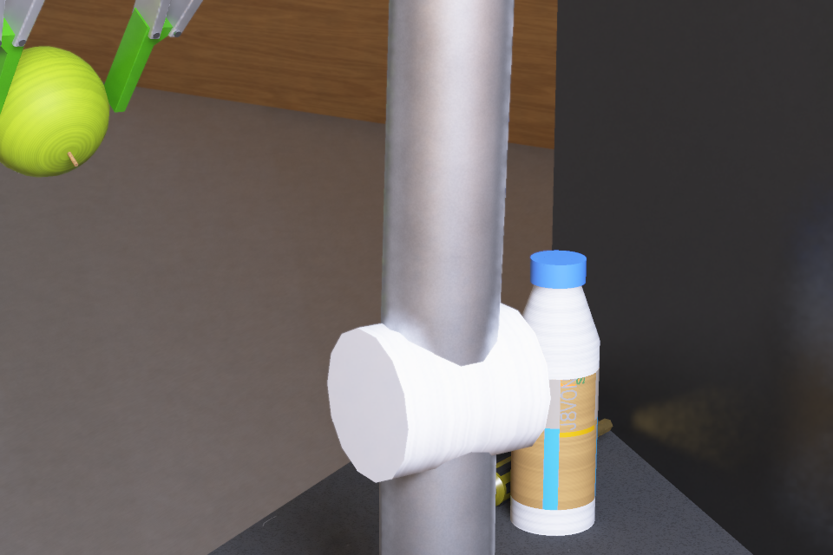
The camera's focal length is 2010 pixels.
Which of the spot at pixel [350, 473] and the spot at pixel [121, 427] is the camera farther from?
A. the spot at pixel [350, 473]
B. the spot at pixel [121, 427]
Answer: B
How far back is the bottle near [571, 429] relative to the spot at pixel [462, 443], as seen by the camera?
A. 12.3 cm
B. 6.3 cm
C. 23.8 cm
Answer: C
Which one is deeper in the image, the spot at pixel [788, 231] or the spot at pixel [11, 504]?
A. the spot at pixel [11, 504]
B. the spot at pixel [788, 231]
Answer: A
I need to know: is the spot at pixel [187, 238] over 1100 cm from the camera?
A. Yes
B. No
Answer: B
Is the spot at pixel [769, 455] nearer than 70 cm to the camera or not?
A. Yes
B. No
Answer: B
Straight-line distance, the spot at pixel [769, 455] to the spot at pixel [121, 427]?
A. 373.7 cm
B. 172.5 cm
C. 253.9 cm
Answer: C
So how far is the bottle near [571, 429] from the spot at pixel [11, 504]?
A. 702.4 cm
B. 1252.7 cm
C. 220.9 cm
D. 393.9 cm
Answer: C
